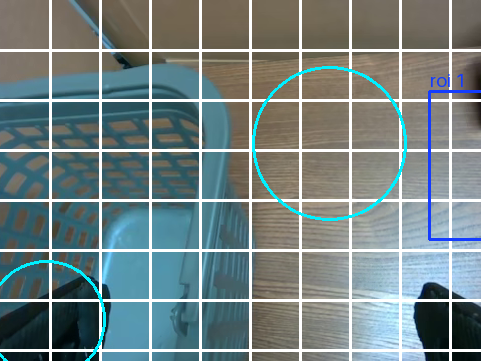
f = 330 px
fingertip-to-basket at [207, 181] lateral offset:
left 0.030 metres
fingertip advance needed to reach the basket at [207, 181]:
0.105 metres
